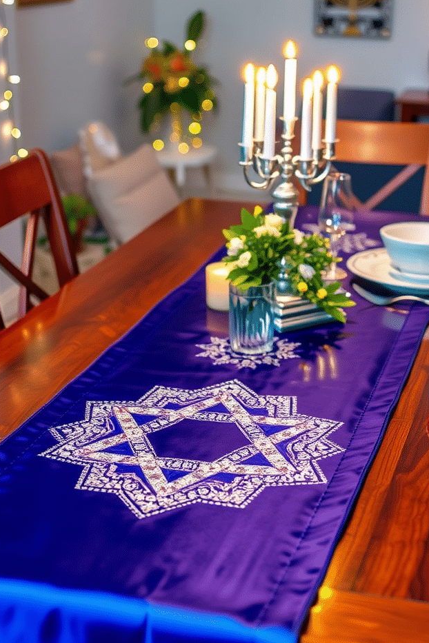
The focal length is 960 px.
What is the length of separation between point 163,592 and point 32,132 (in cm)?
379

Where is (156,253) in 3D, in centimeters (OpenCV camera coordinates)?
(-13, -15, 208)

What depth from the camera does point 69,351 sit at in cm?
156

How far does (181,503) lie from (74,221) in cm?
276

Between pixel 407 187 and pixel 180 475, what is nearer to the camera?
pixel 180 475

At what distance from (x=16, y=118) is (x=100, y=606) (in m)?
3.20

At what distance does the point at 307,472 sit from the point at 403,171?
1.65 metres

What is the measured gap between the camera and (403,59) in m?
5.65

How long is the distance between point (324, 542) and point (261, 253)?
23.4 inches

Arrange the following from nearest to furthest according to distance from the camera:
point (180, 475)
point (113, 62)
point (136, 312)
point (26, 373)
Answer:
point (180, 475), point (26, 373), point (136, 312), point (113, 62)

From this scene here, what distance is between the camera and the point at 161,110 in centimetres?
537

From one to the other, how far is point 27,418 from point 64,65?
373 centimetres

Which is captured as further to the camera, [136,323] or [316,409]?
[136,323]

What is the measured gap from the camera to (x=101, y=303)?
178 cm

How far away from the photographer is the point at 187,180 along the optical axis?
6.17 meters

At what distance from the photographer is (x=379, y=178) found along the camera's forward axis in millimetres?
3262

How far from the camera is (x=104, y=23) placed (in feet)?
17.0

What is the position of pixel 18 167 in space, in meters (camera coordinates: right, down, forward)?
(-0.41, -0.32, 2.00)

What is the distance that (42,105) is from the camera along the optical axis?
453cm

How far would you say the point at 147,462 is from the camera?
3.92 feet

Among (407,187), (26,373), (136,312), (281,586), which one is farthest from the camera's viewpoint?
(407,187)

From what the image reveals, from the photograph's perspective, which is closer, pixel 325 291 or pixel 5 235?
pixel 325 291

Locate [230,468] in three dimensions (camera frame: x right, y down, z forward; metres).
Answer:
(0.02, 0.18, 1.18)
